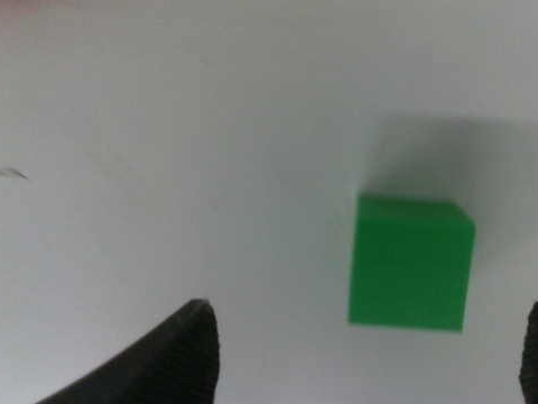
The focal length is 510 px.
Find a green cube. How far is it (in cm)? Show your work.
Location: (411, 263)
Endpoints: (351, 257), (470, 268)
Apparent size = √((470 - 351)² + (268 - 257)²) = 120 px
True size ≈ 4.6 cm
Distance = focal length · true size / apparent size = 510 · 4.6 / 120 = 19.6 cm
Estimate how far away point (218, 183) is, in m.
0.245
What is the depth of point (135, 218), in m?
0.248
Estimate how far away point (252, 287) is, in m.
0.255
